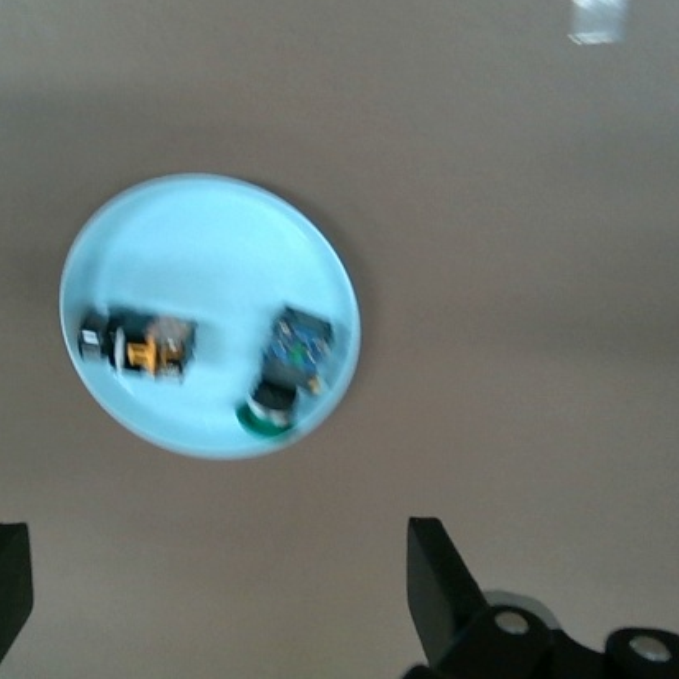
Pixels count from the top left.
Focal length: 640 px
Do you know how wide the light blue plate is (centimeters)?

18.8 cm.

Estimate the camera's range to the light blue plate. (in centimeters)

39.1 cm.

